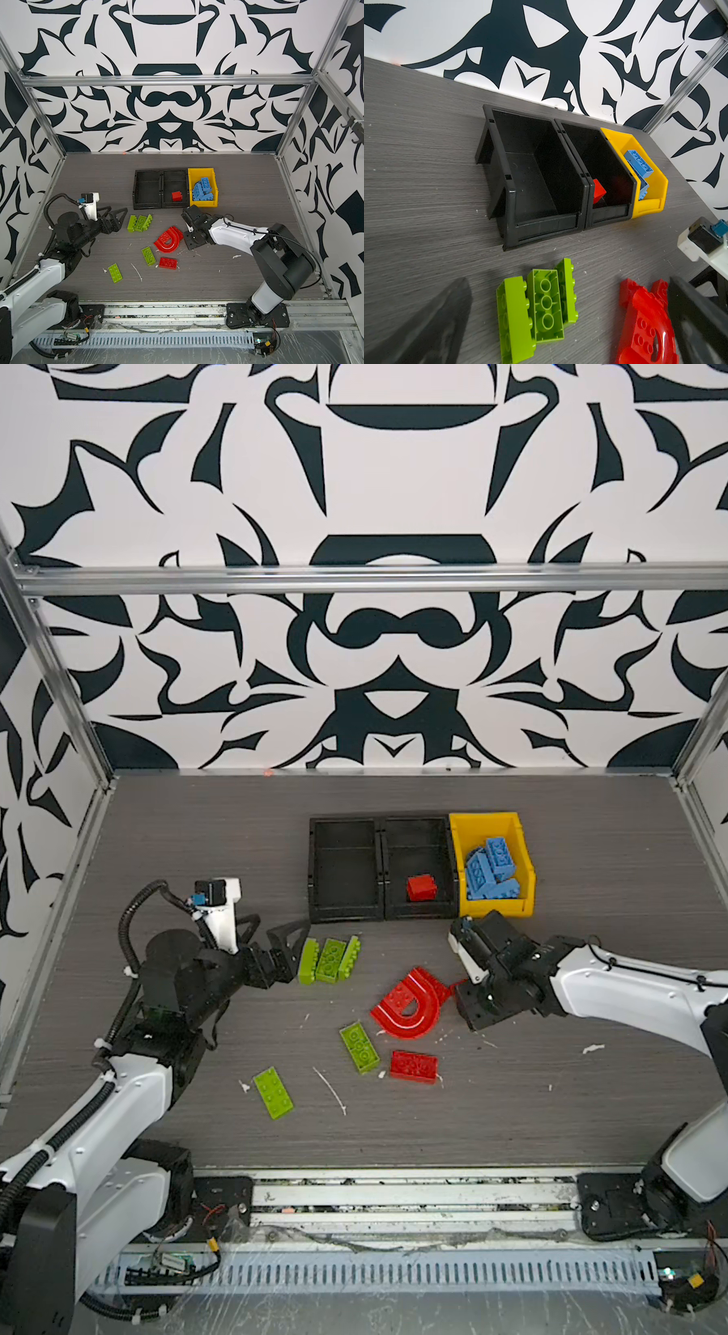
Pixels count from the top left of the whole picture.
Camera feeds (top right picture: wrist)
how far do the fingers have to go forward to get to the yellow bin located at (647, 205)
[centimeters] around 27.6 cm
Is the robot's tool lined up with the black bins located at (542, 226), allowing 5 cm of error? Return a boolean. false
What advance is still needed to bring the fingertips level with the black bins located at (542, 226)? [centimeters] around 13.8 cm
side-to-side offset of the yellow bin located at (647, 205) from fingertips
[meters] right: 0.166 m
